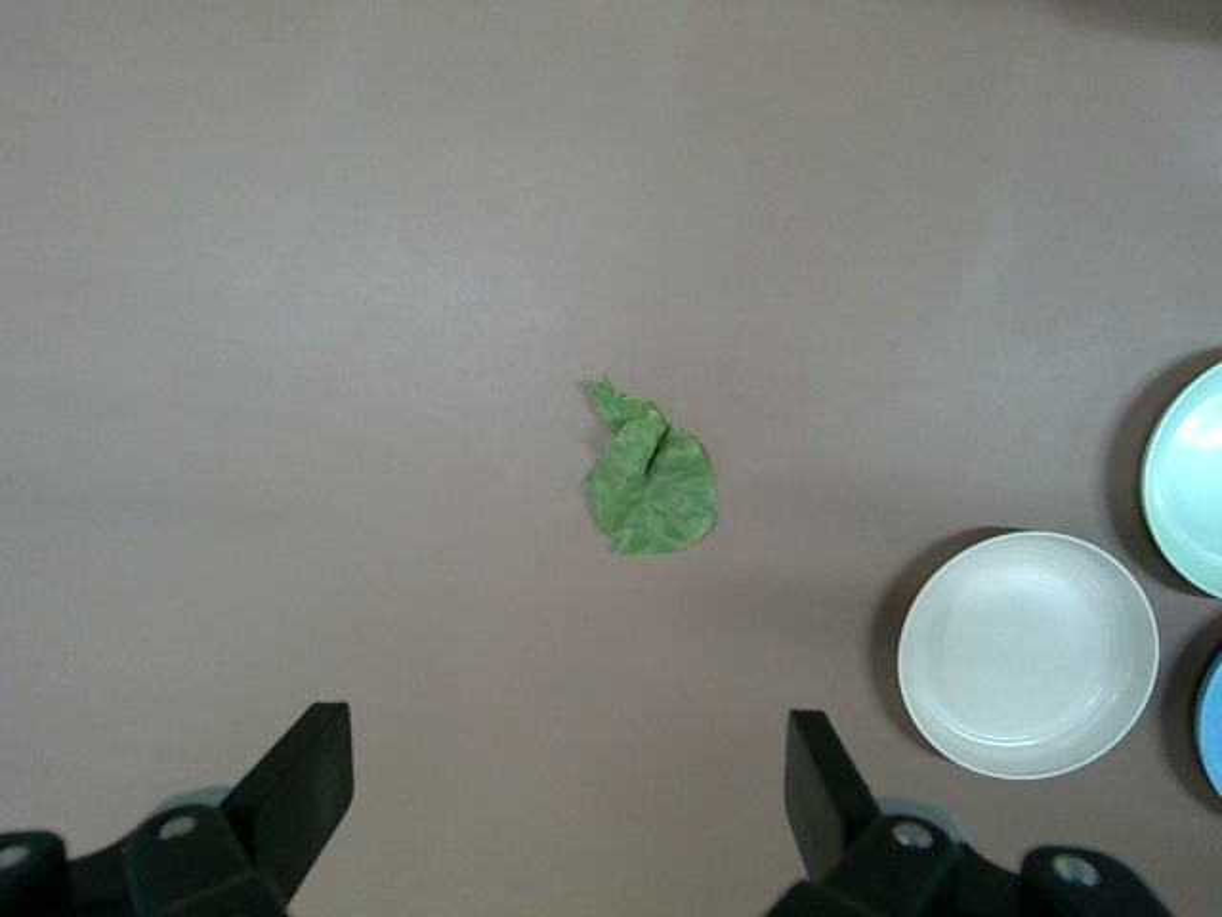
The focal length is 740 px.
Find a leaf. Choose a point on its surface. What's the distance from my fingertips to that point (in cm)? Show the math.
Where the fingertips would meet: at (570, 746), depth ~ 16.4 cm
Leaf: at (652, 486), depth ~ 58.2 cm
Forward = object depth - fingertip depth = 58.2 - 16.4 = 41.8 cm
Right of the fingertips ~ 3.8 cm
Down from the fingertips ~ -4.7 cm
Straight-line distance = sqrt(forward**2 + right**2 + down**2) = sqrt(41.8**2 + 3.8**2 + (-4.7)**2) = 42.2 cm
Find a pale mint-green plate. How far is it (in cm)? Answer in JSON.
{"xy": [1180, 472], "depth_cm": 56.9}
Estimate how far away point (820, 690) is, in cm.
60.4
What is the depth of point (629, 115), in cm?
56.2
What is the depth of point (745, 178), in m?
0.56
